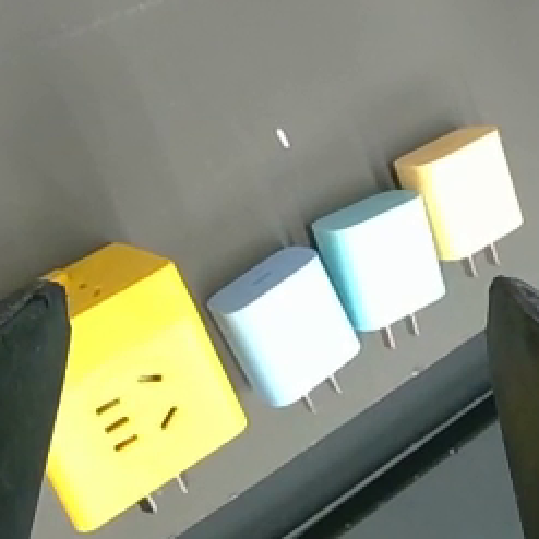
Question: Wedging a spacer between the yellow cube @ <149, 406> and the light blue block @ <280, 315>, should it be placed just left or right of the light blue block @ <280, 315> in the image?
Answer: Left.

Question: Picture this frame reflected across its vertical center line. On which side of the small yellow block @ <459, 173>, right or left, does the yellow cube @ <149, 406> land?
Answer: Right.

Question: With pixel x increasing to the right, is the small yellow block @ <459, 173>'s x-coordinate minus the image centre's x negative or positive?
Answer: Positive.

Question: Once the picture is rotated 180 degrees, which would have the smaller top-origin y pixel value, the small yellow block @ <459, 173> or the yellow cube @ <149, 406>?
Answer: The yellow cube.

